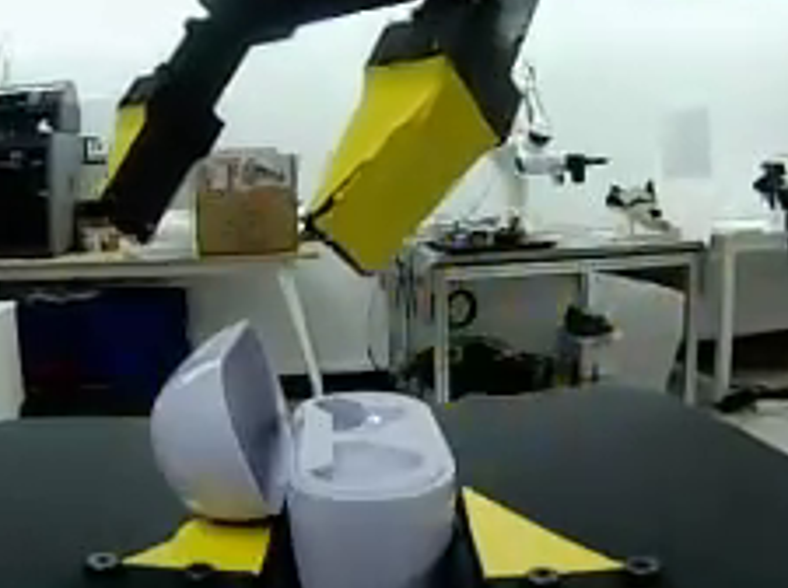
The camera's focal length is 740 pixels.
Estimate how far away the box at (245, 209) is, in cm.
250.6
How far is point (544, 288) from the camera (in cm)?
326.3
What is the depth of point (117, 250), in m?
2.57
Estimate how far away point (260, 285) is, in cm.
311.6
